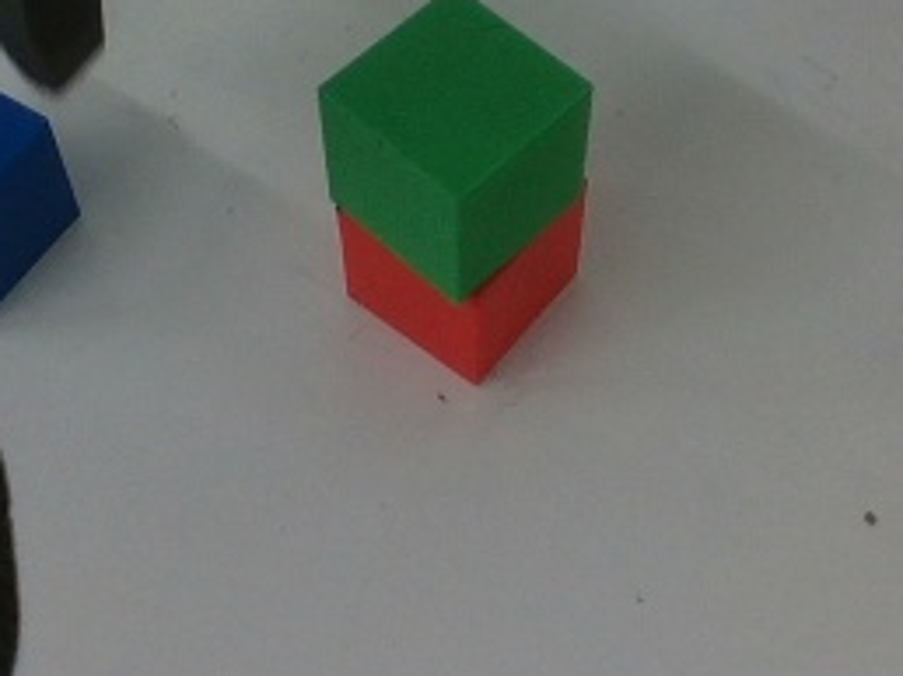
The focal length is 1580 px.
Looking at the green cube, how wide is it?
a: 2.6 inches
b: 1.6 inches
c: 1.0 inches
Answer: a
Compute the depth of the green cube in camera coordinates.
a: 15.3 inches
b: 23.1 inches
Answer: a
